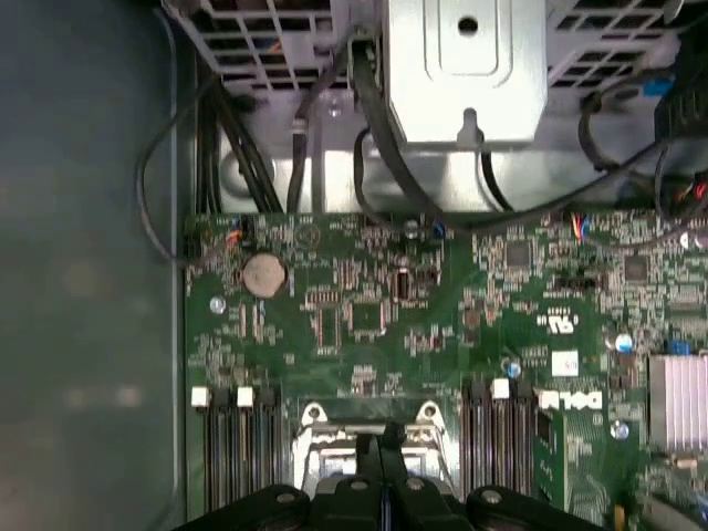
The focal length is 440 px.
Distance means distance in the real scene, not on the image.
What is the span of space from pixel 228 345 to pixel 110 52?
0.431 feet

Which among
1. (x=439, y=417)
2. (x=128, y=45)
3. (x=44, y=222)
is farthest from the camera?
(x=439, y=417)

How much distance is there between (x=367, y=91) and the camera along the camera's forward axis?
5.64 inches

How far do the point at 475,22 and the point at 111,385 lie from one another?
17.1 centimetres

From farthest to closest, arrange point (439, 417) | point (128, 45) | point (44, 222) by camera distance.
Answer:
point (439, 417), point (128, 45), point (44, 222)

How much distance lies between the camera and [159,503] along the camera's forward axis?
0.191 m

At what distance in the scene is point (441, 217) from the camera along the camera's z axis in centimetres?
17.8

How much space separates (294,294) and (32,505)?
0.125 meters

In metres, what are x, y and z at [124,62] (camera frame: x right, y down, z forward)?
(-0.086, -0.079, 0.164)

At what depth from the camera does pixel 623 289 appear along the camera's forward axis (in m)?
0.214

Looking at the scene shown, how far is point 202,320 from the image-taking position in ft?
0.703

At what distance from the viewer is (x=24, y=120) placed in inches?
4.42

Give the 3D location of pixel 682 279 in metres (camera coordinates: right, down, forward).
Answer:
(0.163, 0.004, 0.214)

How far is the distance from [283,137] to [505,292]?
0.139 m

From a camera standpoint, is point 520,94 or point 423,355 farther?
point 423,355

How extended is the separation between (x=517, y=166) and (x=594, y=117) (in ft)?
0.165

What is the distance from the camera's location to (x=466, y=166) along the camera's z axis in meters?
0.229

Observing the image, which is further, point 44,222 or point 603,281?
point 603,281

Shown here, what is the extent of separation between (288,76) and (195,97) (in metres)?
0.044

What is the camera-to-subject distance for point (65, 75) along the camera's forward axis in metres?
0.129

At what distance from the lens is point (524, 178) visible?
0.228 meters

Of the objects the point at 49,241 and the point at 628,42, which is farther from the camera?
the point at 628,42

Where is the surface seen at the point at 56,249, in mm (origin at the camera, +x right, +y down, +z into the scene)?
(-85, -6, 124)
